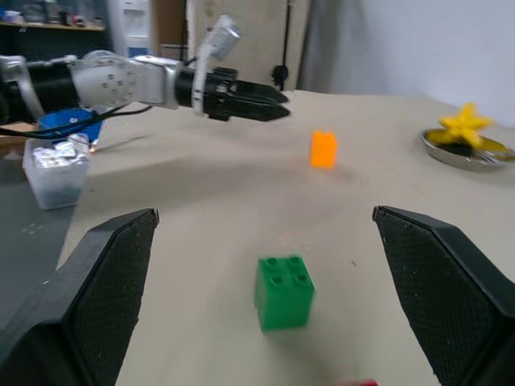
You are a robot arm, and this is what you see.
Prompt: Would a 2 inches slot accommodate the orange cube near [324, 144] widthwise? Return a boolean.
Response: True

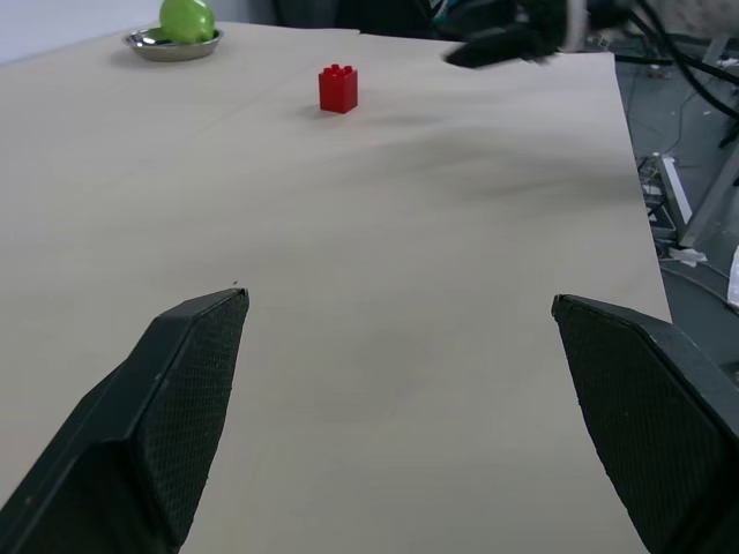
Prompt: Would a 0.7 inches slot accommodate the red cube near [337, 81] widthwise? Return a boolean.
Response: False

